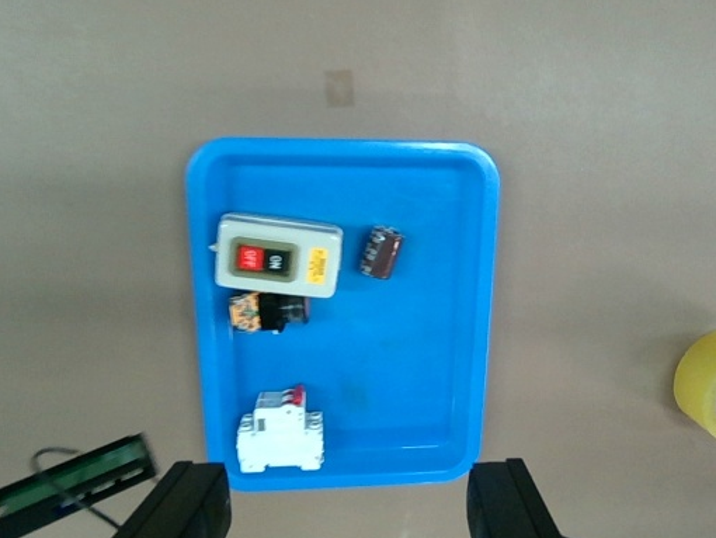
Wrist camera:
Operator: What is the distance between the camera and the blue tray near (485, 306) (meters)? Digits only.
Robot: 0.493
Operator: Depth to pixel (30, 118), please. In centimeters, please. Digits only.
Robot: 46.1
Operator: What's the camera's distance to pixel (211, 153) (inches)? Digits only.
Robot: 17.6
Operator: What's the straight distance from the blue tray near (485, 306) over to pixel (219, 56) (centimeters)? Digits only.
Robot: 31.3
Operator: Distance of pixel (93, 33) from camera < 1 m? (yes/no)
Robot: yes
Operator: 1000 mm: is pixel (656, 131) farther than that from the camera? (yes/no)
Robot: no
